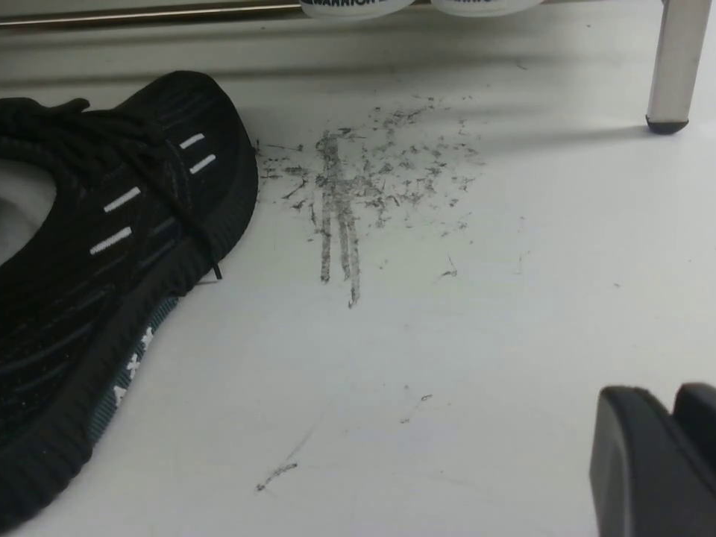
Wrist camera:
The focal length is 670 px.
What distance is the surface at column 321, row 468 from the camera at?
254 mm
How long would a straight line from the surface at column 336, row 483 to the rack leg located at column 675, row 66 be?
274 mm
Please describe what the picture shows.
The picture shows a black shoe with white stripes on a pale surface covered in dark marks, with a metal leg at the upper right and dark gripper fingers at the lower right.
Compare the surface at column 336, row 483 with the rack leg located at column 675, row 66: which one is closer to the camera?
The surface at column 336, row 483
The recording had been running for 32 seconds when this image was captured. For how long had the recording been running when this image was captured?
The recording had been running for 32 seconds.
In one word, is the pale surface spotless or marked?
Marked
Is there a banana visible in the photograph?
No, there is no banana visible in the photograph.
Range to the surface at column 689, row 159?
350 mm
